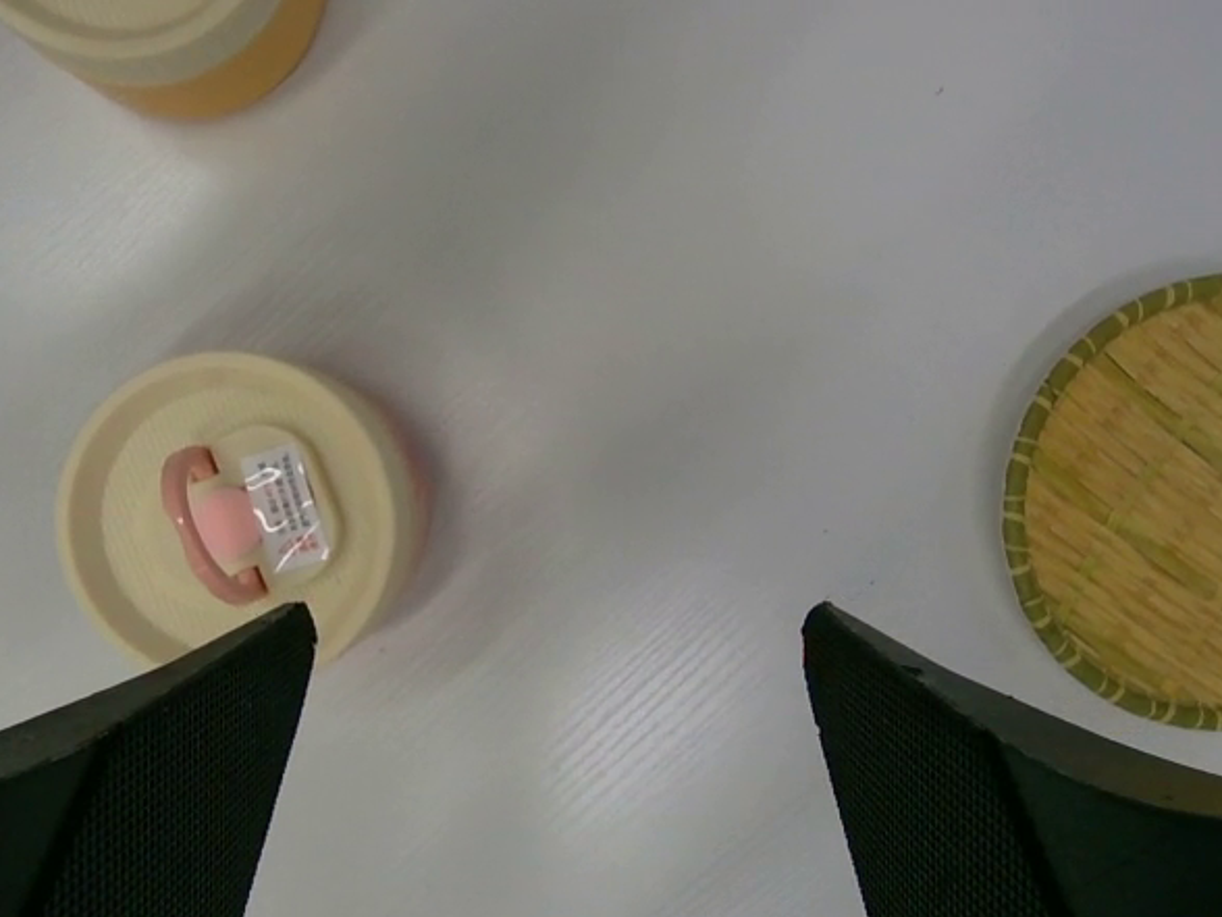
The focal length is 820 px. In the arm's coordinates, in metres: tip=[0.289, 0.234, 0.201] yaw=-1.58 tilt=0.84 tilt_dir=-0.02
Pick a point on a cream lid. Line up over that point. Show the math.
Cream lid: at (131, 42)
Going straight down, the gripper lands at: (552, 541)
Gap right in the image ≈ -0.141 m
Gap up in the image ≈ 0.169 m
Image right, in the arm's axes = (cos(yaw), sin(yaw)) = (cos(-1.58), sin(-1.58)) = (-0.009, -1.000)
Image up, in the arm's axes = (-sin(yaw), cos(yaw)) = (1.000, -0.009)
Move = gap right × image right + gap up × image up = -0.141 × (-0.009, -1.000) + 0.169 × (1.000, -0.009) = (0.170, 0.139) m
Target = tip + move = (0.289, 0.234) + (0.170, 0.139) = (0.459, 0.373) m
Distance to move = √(0.170² + 0.139²) = 0.220 m
Lined up already (within 0.02 m)? 0.220 ≥ 0.02, so no
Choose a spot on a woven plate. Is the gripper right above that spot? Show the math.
Woven plate: at (1121, 489)
Going straight down, the gripper lands at: (552, 541)
Gap right in the image ≈ 0.229 m
Gap up in the image ≈ 0.023 m
Image right, in the arm's axes = (cos(yaw), sin(yaw)) = (cos(-1.58), sin(-1.58)) = (-0.009, -1.000)
Image up, in the arm's axes = (-sin(yaw), cos(yaw)) = (1.000, -0.009)
Move = gap right × image right + gap up × image up = 0.229 × (-0.009, -1.000) + 0.023 × (1.000, -0.009) = (0.021, -0.229) m
Target = tip + move = (0.289, 0.234) + (0.021, -0.229) = (0.310, 0.005) m
Distance to move = √(0.021² + (-0.229)²) = 0.230 m
Lined up (within 0.02 m)? 0.230 ≥ 0.02, so no
